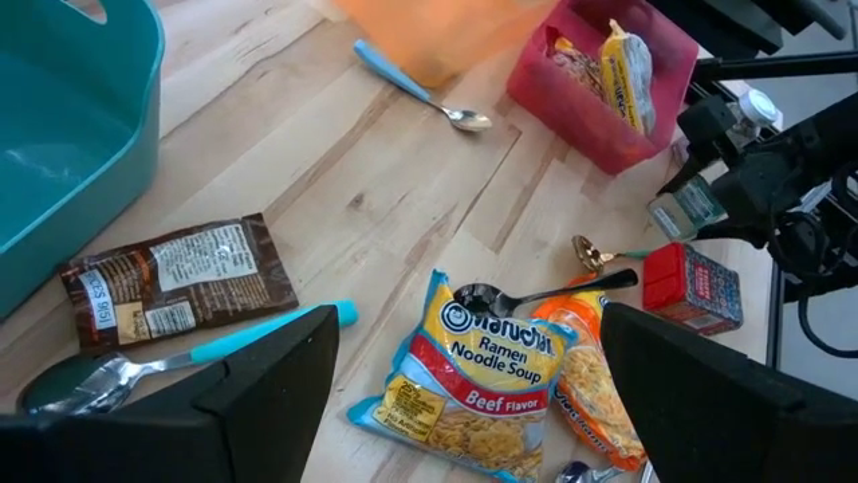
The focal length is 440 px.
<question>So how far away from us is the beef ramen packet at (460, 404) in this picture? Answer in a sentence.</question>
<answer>The camera is 27.9 cm from the beef ramen packet at (460, 404).</answer>
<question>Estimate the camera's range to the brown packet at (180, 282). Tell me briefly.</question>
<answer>Somewhere near 27.4 cm.</answer>
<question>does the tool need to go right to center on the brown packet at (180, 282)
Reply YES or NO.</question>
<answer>NO</answer>
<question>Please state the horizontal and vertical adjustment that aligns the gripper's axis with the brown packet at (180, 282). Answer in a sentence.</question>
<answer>To line the gripper up with the brown packet at (180, 282) in its own frame, it should move 17.1 cm left and 6.0 cm down.</answer>
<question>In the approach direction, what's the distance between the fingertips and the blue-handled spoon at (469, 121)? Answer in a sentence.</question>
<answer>It's 35.9 cm.</answer>
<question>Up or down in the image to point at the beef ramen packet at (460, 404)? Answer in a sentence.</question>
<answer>That's a move down.</answer>
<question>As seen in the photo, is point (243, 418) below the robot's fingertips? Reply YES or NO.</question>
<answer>YES.</answer>
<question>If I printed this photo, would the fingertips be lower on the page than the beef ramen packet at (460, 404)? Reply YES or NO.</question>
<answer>NO.</answer>
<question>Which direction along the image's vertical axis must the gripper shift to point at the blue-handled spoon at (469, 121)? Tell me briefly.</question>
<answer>Up, in its own frame.</answer>
